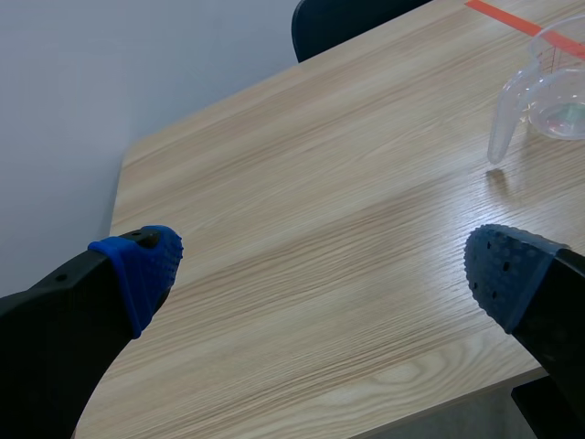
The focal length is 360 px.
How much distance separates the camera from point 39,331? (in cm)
6.7 cm
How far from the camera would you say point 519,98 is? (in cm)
31.5 cm
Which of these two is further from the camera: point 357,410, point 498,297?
point 357,410
